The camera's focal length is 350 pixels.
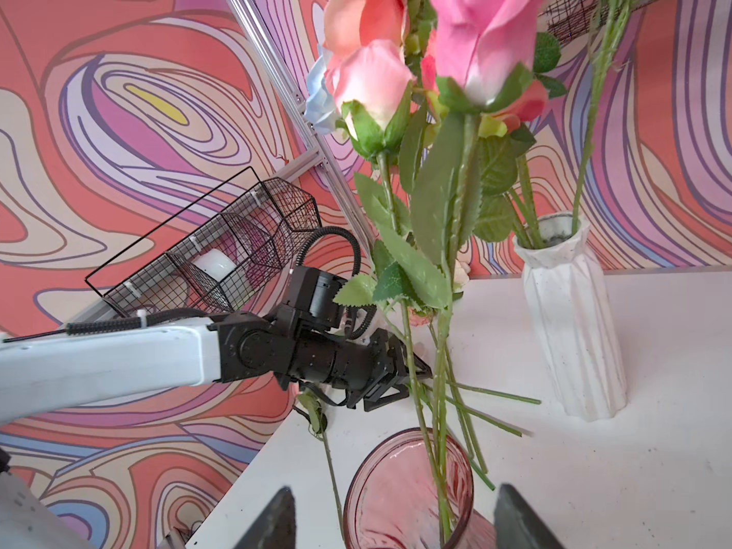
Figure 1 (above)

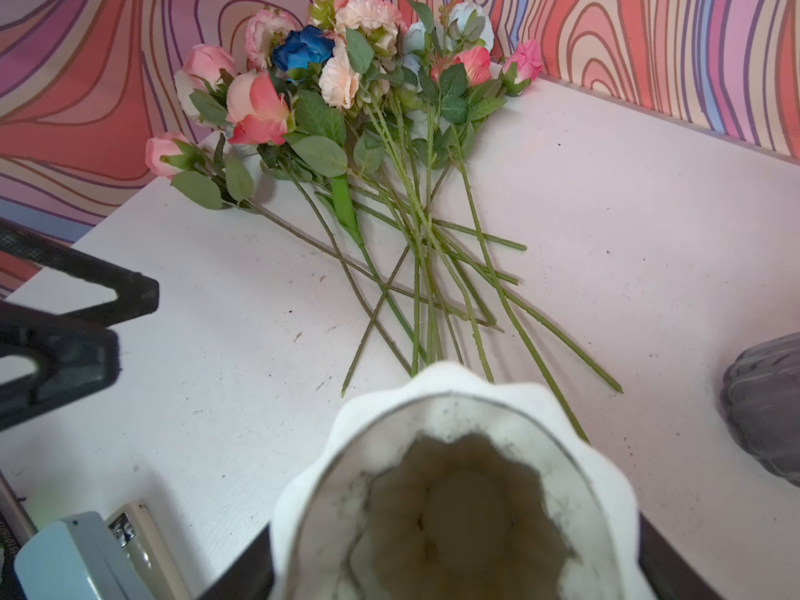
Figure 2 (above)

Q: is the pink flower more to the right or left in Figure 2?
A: left
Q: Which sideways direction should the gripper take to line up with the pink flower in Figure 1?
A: right
